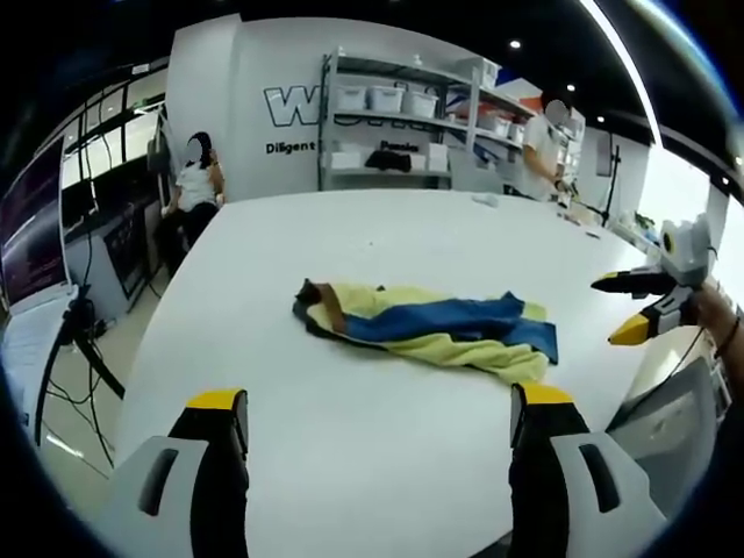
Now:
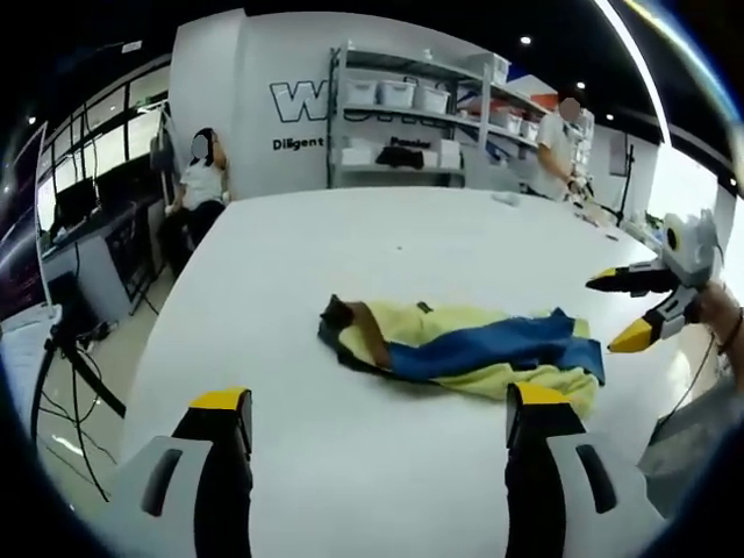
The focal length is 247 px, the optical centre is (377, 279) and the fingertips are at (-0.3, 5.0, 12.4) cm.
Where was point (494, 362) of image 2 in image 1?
[433, 331]
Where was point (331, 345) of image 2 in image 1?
[302, 318]
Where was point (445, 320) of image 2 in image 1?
[393, 297]
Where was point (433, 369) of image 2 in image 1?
[380, 335]
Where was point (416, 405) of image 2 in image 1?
[370, 367]
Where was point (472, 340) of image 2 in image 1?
[415, 313]
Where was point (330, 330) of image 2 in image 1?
[302, 307]
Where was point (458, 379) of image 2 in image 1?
[401, 344]
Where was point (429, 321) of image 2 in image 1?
[380, 298]
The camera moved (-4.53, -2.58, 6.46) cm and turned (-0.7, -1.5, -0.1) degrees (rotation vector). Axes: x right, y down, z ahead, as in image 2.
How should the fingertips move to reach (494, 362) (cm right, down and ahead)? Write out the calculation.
Same point in image 1: (433, 331)
Lens distortion: too large to triangulate
Depth by eye ≈ 23.2 cm
Right of the camera ≈ 12.5 cm
Down from the camera ≈ 8.8 cm
From the fingertips = (right, down, depth) - fingertips = (12.5, 8.8, 23.2) - (-0.3, 5.0, 12.4) = (12.8, 3.8, 10.8) cm
Is that point where the fingertips would close? no
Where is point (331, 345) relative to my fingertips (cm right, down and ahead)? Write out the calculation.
Same point in image 1: (302, 318)
Lens distortion: small
Without the rotation = (302, 318) rotated by (0.7, 1.5, 0.1) degrees = (309, 315)
Parallax in y = 315 - 345 = -30 px
Pixels from centre = 315 - 279 = 36 px
Depth = (focal length * move down - pixels from centre * move ahead) / parallax = (247 * (-2.58) - 36 * 6.46) / (-30) = (-637.26 - 232.56) / (-30) = -869.82 / (-30) = 29.0 cm
Right of the camera ≈ -5.5 cm
Down from the camera ≈ 8.1 cm
From the fingertips = (right, down, depth) - fingertips = (-5.5, 8.1, 29.0) - (-0.3, 5.0, 12.4) = (-5.2, 3.1, 16.6) cm
Is that point where the fingertips would close? no
